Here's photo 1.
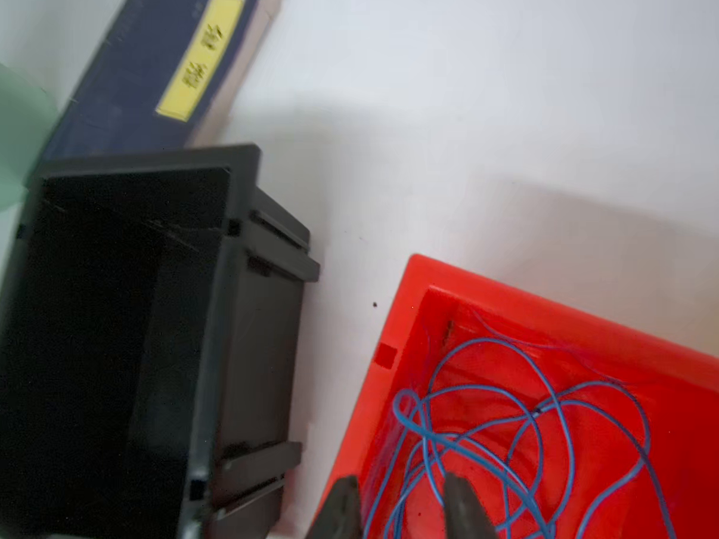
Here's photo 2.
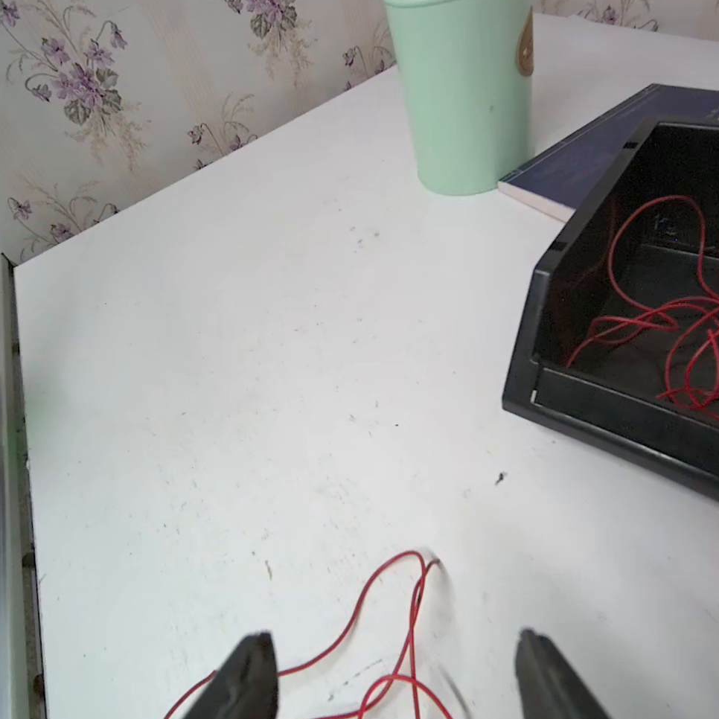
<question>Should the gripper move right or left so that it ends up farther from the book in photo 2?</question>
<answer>left</answer>
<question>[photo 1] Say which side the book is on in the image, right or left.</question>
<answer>left</answer>
